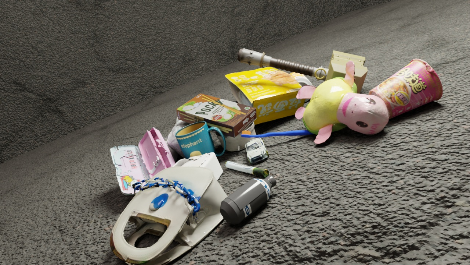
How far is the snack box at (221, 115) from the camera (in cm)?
87.9
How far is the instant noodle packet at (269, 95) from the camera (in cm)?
98.1
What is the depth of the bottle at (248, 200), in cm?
56.5
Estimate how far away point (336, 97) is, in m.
0.685
